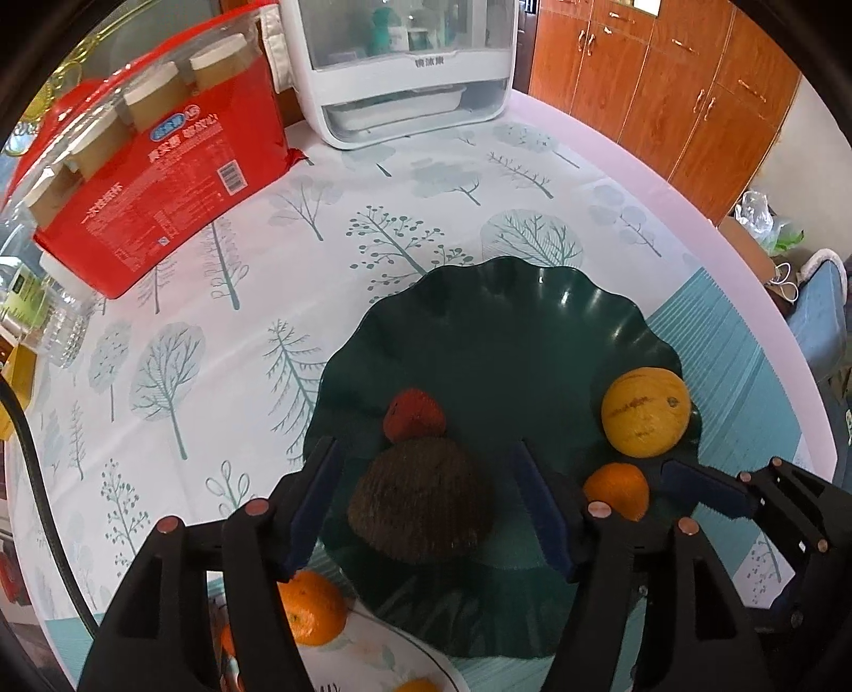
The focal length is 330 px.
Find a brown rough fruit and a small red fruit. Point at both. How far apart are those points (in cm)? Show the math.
Brown rough fruit: pixel (421, 500), depth ~ 12.1 cm
Small red fruit: pixel (415, 413), depth ~ 16.0 cm
Offset across the image ~ 2.9 cm
Depth offset = 16.0 - 12.1 = 3.9 cm
Distance = sqrt(offset across the image**2 + depth offset**2) = sqrt(2.9**2 + 3.9**2) = 4.9 cm
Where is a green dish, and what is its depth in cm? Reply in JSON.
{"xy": [510, 329], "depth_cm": 20.3}
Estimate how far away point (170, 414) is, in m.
0.196
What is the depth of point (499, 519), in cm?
16.0
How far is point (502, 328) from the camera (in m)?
0.203
